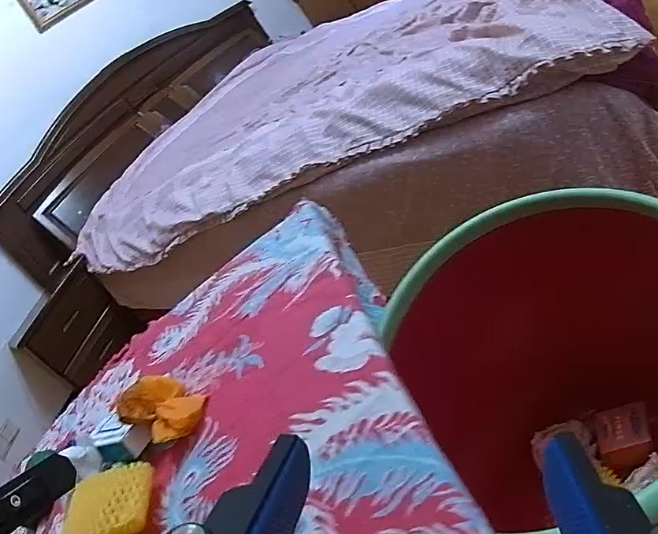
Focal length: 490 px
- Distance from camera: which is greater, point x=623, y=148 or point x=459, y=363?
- Point x=623, y=148 is further.
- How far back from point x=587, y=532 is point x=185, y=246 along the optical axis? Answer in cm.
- Looks like 119.8 centimetres.
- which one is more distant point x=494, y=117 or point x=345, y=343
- It's point x=494, y=117.
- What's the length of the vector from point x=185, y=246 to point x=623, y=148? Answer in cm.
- Looks like 106.3 centimetres.
